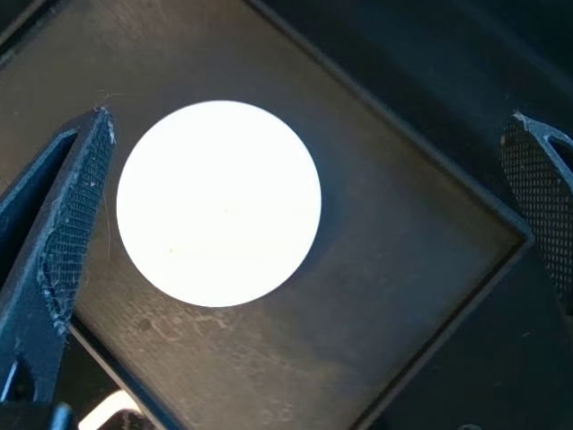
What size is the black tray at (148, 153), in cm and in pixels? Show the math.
True span ≈ 37.3 cm
Edges: (8, 29), (404, 382)
Apparent span = √((404 - 8)² + (382 - 29)²) = 530 px
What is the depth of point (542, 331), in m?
0.360
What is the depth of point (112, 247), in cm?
39.7
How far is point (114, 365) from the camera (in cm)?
37.7
